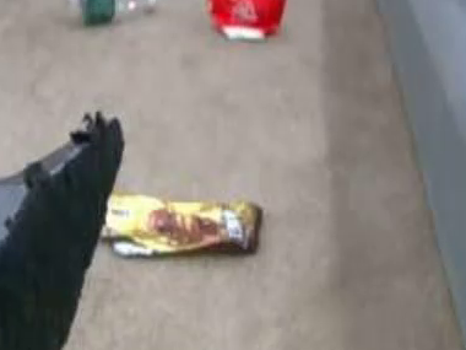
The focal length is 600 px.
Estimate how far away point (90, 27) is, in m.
1.167
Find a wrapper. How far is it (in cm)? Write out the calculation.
Position in the image: (184, 226)
Endpoints: (180, 254), (183, 201)
Span in pixels = √((183 − 180)² + (254 − 201)²) = 53 px
Actual span ≈ 6.1 cm
Distance = focal length × actual span ÷ span in pixels = 600 × 6.1 ÷ 53 = 69.1 cm
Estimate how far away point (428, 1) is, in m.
0.688
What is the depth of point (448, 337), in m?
0.651
